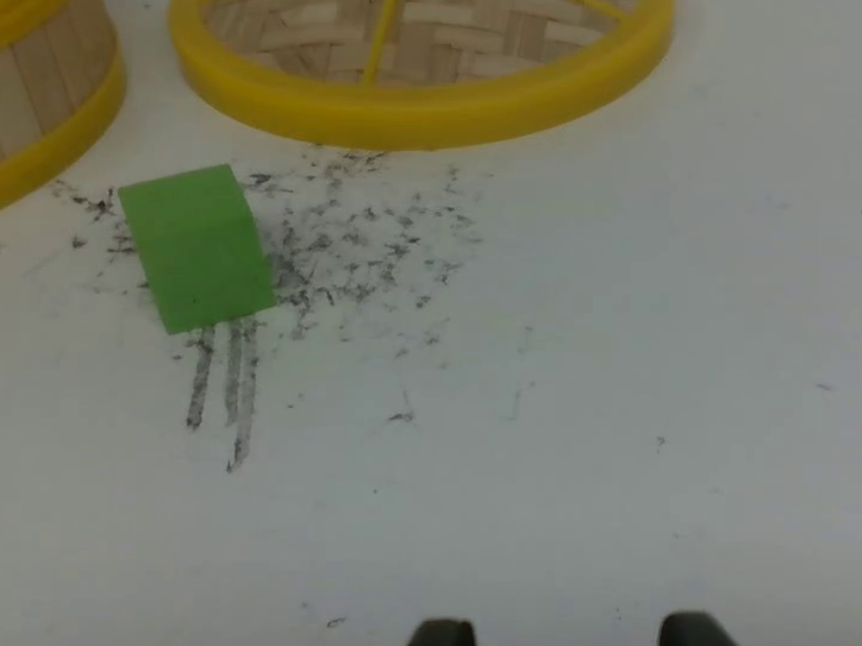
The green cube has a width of three centimetres.
